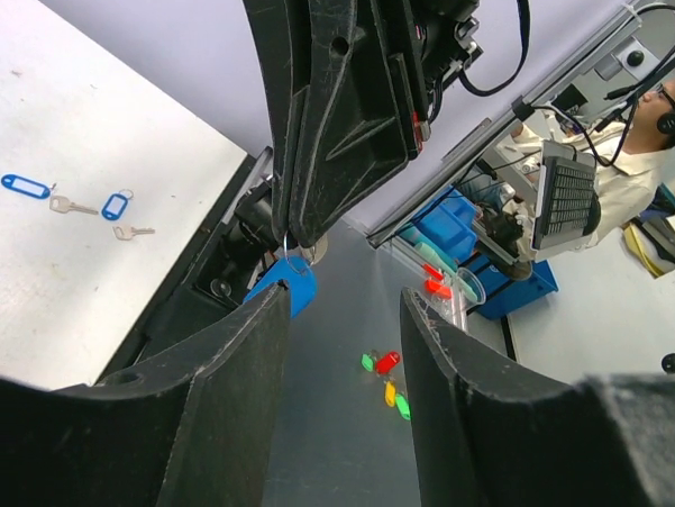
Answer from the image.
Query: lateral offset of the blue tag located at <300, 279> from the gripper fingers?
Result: The side offset from the fingertips to the blue tag located at <300, 279> works out to 0.7 inches left.
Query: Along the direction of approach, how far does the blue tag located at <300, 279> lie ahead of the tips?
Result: Along the gripper's pointing direction, the blue tag located at <300, 279> lies ahead of the fingertips by 0.7 inches.
